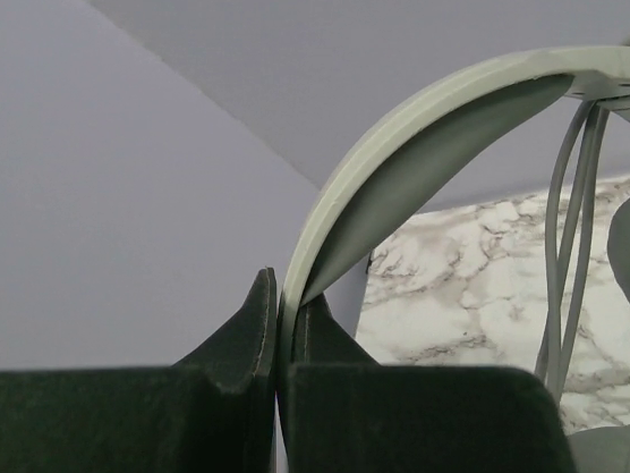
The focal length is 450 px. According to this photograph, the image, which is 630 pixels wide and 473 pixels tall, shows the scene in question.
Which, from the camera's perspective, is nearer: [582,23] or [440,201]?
[582,23]

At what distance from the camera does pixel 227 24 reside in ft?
1.31

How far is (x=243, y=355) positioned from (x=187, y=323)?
37.1cm

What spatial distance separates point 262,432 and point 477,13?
354 mm

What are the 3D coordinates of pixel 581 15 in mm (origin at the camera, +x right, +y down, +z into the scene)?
(190, -158, 311)

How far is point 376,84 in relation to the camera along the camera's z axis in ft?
1.37

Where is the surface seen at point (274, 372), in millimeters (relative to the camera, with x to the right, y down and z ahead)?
(-7, 25, 82)

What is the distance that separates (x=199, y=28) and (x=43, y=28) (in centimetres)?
13.2

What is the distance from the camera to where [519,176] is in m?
0.48

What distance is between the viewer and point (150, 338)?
405 millimetres

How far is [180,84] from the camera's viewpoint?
1.534 feet

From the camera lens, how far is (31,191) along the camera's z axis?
354 mm

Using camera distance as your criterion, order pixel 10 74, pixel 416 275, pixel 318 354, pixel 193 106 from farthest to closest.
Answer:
1. pixel 416 275
2. pixel 193 106
3. pixel 10 74
4. pixel 318 354

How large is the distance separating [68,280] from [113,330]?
5.7cm

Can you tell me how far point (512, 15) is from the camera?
1.062ft

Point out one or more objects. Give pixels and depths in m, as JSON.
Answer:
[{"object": "headband", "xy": [427, 127], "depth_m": 0.107}]

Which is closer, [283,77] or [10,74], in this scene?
[10,74]

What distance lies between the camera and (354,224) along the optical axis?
11.7 centimetres
